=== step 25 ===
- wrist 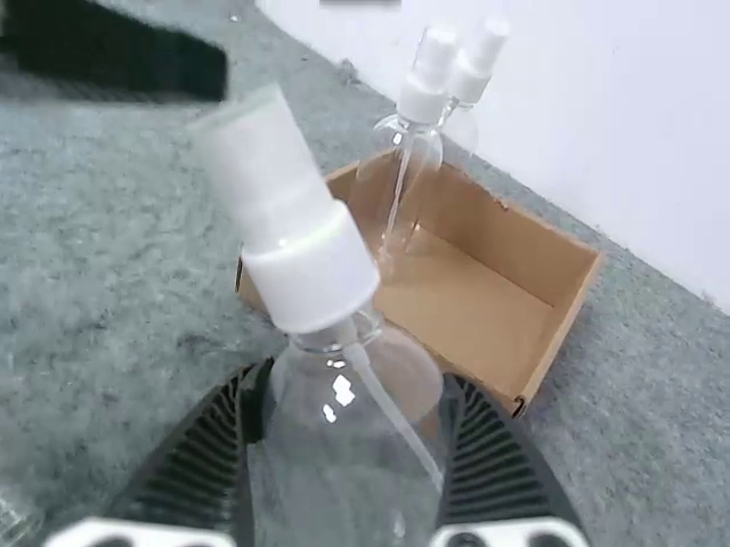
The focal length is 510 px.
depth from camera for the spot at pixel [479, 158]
50.9 cm
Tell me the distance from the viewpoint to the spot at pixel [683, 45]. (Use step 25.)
37.7 cm
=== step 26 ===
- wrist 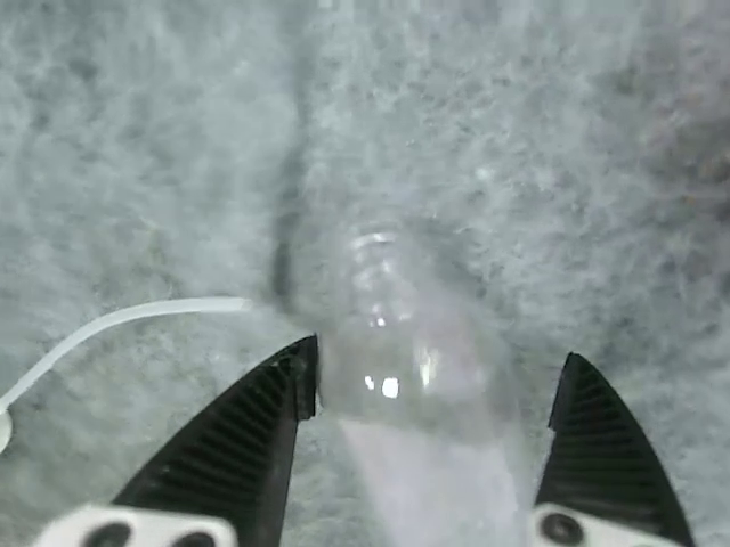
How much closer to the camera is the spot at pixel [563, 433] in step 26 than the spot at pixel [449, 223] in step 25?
27.7 cm
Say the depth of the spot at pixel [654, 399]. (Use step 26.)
14.9 cm
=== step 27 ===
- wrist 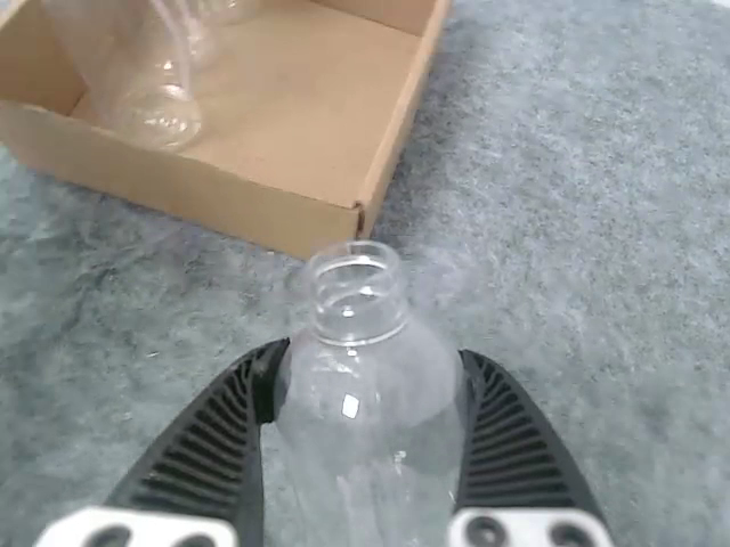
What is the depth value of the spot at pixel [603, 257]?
25.8 cm
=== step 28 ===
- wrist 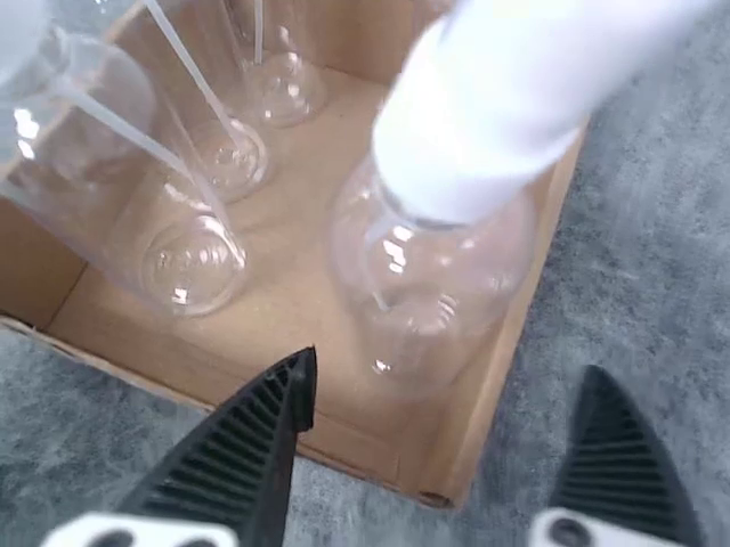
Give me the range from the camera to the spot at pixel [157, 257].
20.4 cm
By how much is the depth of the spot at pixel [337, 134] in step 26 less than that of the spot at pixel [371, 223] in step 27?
10.9 cm
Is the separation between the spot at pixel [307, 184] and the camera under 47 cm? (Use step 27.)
Yes
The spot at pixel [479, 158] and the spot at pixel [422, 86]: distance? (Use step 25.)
26.1 cm
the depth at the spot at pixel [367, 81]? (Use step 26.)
11.7 cm
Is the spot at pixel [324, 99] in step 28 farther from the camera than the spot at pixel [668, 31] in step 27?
No
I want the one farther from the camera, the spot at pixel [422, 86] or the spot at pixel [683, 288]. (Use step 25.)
The spot at pixel [683, 288]
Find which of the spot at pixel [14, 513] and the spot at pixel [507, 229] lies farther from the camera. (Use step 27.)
The spot at pixel [507, 229]
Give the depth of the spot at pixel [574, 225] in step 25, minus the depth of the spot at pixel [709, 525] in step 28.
29.7 cm
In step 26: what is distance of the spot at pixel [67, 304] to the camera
14.5 cm
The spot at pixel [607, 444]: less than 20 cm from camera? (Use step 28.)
Yes
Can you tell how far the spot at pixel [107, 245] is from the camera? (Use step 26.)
13.7 cm
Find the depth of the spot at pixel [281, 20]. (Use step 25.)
60.9 cm
